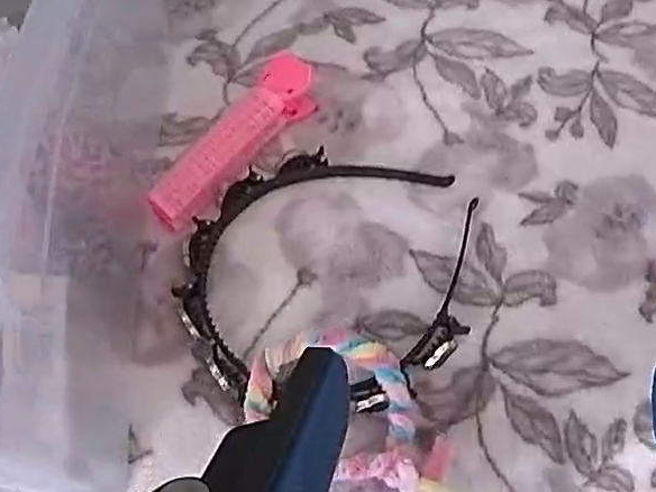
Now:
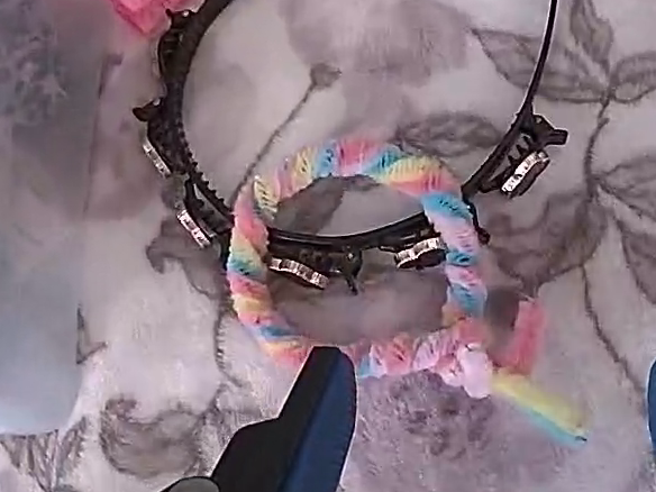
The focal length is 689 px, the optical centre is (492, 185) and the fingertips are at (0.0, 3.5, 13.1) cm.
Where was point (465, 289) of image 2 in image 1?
[401, 427]
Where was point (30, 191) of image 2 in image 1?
[94, 338]
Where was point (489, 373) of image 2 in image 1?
[415, 479]
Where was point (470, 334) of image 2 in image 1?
[404, 454]
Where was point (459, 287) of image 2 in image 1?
[397, 425]
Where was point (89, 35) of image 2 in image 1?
[134, 227]
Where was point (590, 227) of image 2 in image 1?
[483, 389]
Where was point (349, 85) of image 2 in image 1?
[324, 286]
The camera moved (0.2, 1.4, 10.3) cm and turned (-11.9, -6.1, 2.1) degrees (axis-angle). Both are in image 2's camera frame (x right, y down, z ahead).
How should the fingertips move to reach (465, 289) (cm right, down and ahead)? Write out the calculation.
In image 1: (401, 427)
Lens distortion: too large to triangulate
Estimated depth ~ 17.5 cm
Right of the camera = (x - centre x) * depth / focal length = (465 - 492) * 17.5 / 689 = -0.7 cm
Down from the camera = (y - centre y) * depth / focal length = (289 - 185) * 17.5 / 689 = 2.6 cm
Offset = (right, down, depth) - fingertips = (-0.7, 2.6, 17.5) - (0.0, 3.5, 13.1) = (-0.7, -0.9, 4.4) cm
Is that point where the fingertips would close? no
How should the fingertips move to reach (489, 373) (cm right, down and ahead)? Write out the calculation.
In image 1: (415, 479)
Lens distortion: too large to triangulate
Estimated depth ~ 15.9 cm
Right of the camera = (x - centre x) * depth / focal length = (489 - 492) * 15.9 / 689 = -0.1 cm
Down from the camera = (y - centre y) * depth / focal length = (373 - 185) * 15.9 / 689 = 4.3 cm
Offset = (right, down, depth) - fingertips = (-0.1, 4.3, 15.9) - (0.0, 3.5, 13.1) = (-0.1, 0.8, 2.8) cm
Is that point where the fingertips would close? no
